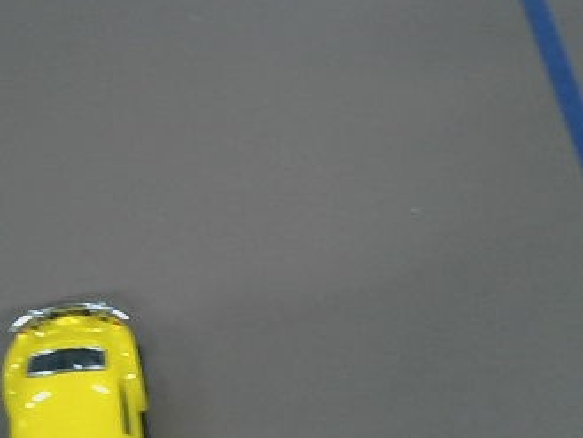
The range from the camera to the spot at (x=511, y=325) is 31.2 cm.
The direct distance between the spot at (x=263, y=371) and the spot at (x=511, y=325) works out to 9.3 cm.
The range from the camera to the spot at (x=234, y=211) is 31.5 cm.
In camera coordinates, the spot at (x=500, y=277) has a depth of 31.8 cm.
